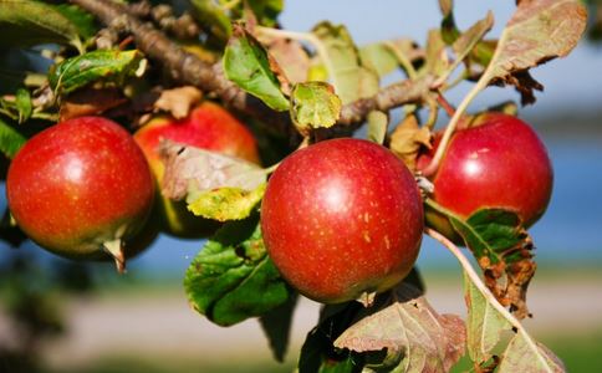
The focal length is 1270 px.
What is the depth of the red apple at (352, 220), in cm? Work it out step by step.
Opposite edges: (341, 137), (340, 303)
Real size: about 6.9 cm
Apparent size = sqrt((341 - 340)^2 + (303 - 137)^2) = 166 px
Depth = focal length * real size / apparent size = 1270 * 6.9 / 166 = 52.8 cm
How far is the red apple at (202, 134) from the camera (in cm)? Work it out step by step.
Opposite edges: (167, 116), (205, 238)
Real size: about 6.3 cm
Apparent size = sqrt((205 - 167)^2 + (238 - 116)^2) = 128 px
Depth = focal length * real size / apparent size = 1270 * 6.3 / 128 = 62.5 cm
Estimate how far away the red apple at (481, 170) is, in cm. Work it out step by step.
Opposite edges: (463, 126), (463, 244)
Real size: about 5.5 cm
Apparent size = 244 - 126 = 118 px
Depth = focal length * real size / apparent size = 1270 * 5.5 / 118 = 59.2 cm
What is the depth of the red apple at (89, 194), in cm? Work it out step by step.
Opposite edges: (81, 116), (81, 257)
Real size: about 6.3 cm
Apparent size = 257 - 116 = 141 px
Depth = focal length * real size / apparent size = 1270 * 6.3 / 141 = 56.7 cm
